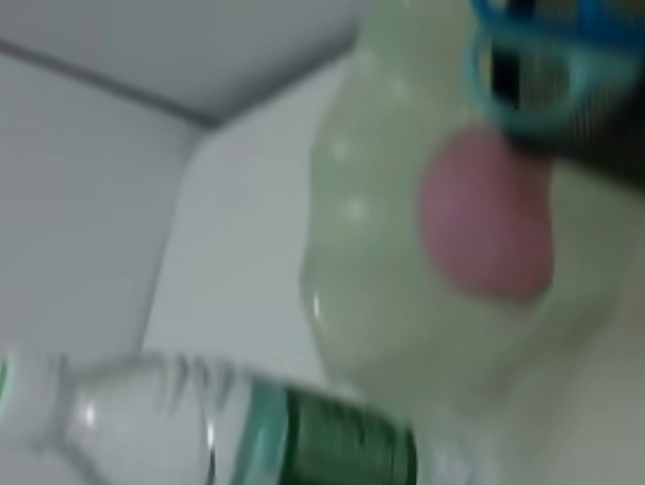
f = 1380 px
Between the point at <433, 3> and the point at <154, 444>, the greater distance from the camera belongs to the point at <433, 3>.
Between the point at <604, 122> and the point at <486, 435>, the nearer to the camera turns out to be the point at <604, 122>.
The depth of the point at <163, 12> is 79.3 centimetres.
